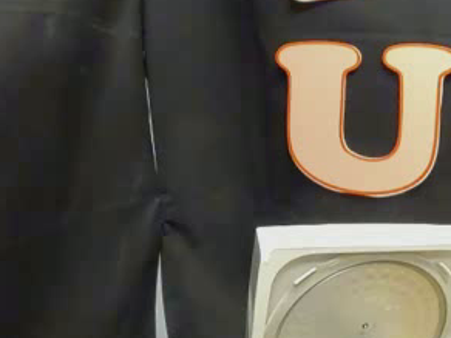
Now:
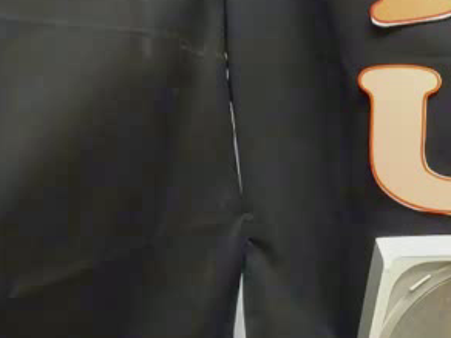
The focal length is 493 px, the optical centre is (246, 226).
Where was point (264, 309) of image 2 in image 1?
[185, 292]
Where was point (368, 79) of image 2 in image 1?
[286, 56]
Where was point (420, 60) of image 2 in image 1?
[341, 37]
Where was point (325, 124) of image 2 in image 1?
[242, 101]
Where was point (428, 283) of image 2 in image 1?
[315, 276]
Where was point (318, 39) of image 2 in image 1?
[238, 15]
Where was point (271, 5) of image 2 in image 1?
out of view
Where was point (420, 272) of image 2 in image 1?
[304, 265]
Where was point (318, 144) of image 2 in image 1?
[234, 124]
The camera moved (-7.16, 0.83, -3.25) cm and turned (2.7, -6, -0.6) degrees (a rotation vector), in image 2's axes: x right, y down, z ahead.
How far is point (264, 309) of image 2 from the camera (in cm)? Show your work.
Same point in image 1: (185, 292)
Lens distortion: too large to triangulate
Estimated depth ≈ 112.5 cm
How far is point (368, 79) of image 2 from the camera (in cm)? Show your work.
Same point in image 1: (286, 56)
Lens distortion: too large to triangulate
Estimated depth ≈ 90.3 cm
